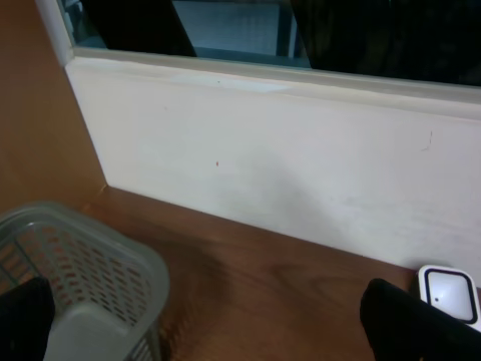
required lateral move for the grey plastic basket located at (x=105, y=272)	left
sensor-to-grey plastic basket distance	503 millimeters
